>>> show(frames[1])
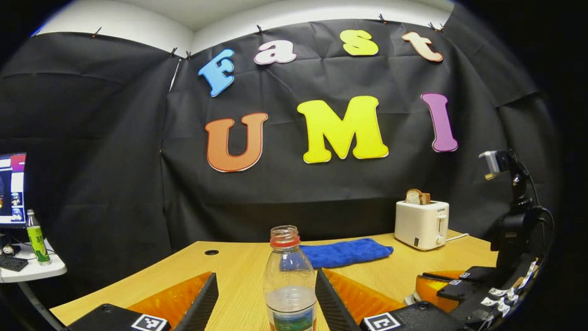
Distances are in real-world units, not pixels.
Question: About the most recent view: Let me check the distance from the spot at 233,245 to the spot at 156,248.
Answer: 391 millimetres

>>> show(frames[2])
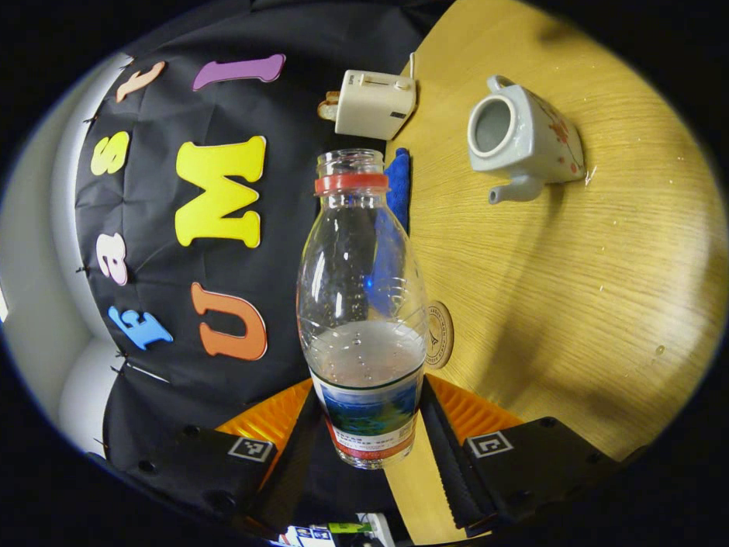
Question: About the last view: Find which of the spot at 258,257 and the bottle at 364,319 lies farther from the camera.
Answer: The spot at 258,257

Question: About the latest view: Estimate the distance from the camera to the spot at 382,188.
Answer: 93 millimetres

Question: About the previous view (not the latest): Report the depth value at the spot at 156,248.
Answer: 659 millimetres

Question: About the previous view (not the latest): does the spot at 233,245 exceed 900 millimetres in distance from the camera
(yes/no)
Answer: No

